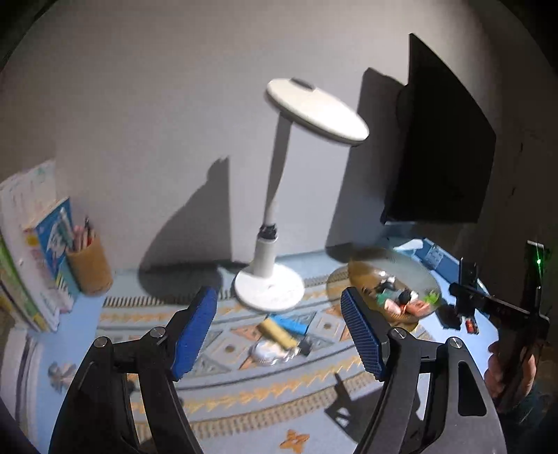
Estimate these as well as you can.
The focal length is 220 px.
Prompt: Camera distance of the yellow stick @ x=276, y=334? Round it.
Response: Roughly 35 cm.

Prompt: When you look at this picture and think about how far things are from the camera, which would you say is nearer, the patterned mat @ x=244, y=395 or the point at x=401, y=210?
Response: The patterned mat @ x=244, y=395.

Prompt: Depth reading at the lamp @ x=269, y=286? Round it.
Response: Roughly 46 cm.

